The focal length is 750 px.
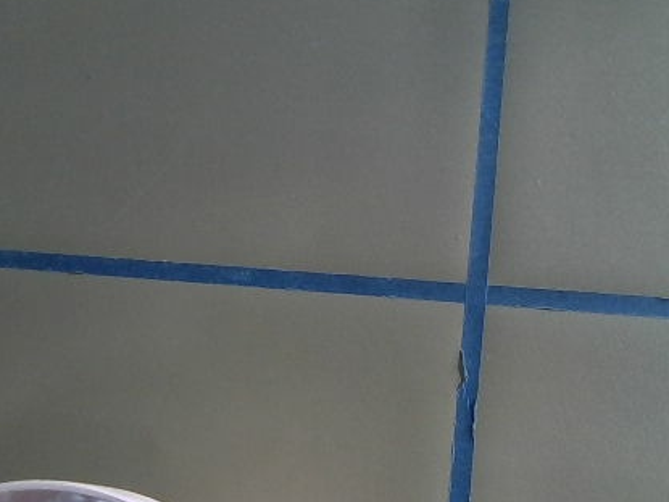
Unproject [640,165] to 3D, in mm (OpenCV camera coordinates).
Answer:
(152, -42, 368)

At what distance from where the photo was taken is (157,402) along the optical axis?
0.390m

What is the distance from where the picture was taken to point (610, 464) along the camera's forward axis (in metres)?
0.349

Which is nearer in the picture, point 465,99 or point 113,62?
point 465,99

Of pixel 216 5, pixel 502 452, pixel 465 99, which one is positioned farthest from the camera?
pixel 216 5

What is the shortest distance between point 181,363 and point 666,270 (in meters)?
0.249

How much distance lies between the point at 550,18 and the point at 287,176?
0.518 feet

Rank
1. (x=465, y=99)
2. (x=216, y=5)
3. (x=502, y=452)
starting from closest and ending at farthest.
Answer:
(x=502, y=452)
(x=465, y=99)
(x=216, y=5)

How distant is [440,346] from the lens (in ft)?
1.215

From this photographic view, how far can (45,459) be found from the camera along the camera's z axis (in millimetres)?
395

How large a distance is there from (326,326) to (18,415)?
0.569 feet

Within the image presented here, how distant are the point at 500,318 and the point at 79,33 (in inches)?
11.03

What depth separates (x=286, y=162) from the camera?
0.398 metres

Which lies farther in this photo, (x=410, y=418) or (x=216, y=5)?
(x=216, y=5)

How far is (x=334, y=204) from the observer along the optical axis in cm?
39.1

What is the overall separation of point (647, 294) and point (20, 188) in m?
0.337

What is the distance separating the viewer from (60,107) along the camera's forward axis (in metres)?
0.425

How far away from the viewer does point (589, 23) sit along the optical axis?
38.3 cm

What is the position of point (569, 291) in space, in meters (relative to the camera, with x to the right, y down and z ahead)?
(0.116, 0.020, 0.364)

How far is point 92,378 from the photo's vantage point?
397 mm

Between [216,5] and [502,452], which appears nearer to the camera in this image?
[502,452]

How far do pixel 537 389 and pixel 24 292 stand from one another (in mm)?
277

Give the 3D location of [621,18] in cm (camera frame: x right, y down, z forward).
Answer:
(14.6, -11.8, 38.1)
